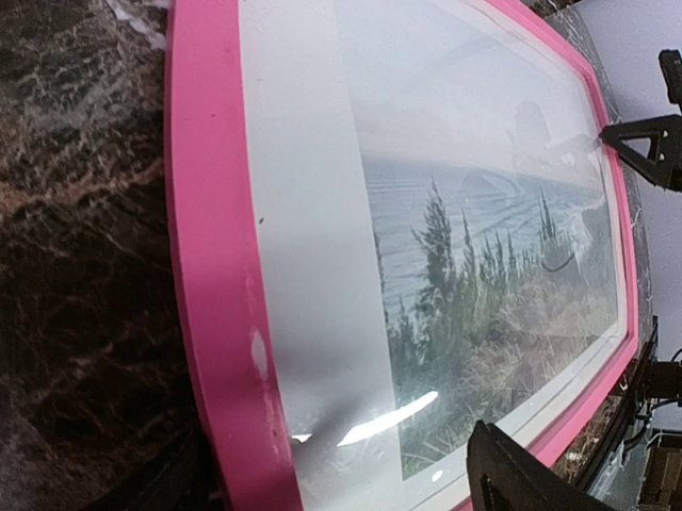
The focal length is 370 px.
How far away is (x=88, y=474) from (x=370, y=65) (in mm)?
181

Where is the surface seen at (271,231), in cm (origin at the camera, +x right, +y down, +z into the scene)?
(-1.9, -0.8, 11.2)

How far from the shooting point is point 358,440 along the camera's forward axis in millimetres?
122

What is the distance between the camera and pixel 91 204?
86 millimetres

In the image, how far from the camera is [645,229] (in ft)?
1.667

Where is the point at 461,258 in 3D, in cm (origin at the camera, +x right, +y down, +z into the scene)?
(5.9, 0.1, 15.8)

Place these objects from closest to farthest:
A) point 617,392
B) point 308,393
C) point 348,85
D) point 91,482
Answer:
point 91,482, point 308,393, point 348,85, point 617,392

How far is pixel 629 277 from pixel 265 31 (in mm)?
413

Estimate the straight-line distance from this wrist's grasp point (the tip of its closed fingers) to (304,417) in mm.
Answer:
23

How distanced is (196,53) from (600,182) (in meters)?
0.356

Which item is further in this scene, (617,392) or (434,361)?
(617,392)

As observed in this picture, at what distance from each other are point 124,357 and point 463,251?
141 millimetres

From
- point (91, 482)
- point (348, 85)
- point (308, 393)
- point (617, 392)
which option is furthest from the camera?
point (617, 392)

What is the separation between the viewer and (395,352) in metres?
0.134

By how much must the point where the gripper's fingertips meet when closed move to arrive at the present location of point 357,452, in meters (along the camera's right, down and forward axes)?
(0.007, 0.018, 0.029)

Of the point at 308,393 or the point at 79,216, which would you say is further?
the point at 308,393

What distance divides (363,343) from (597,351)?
253 mm

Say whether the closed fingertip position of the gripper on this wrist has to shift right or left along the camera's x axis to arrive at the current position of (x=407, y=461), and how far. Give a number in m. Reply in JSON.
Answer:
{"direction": "right", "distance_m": 0.029}

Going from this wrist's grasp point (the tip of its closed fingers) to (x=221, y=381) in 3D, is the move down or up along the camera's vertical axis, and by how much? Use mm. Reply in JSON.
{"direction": "up", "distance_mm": 21}

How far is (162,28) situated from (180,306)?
9.4 centimetres

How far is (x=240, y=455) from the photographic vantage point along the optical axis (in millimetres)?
88

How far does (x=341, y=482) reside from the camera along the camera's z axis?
0.382 feet

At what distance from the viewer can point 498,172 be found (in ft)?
0.596

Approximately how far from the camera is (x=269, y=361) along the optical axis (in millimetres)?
98

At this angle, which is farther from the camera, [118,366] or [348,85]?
[348,85]

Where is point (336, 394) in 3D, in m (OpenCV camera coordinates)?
(0.002, 0.047, 0.119)

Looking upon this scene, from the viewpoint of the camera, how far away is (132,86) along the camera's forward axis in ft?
0.307
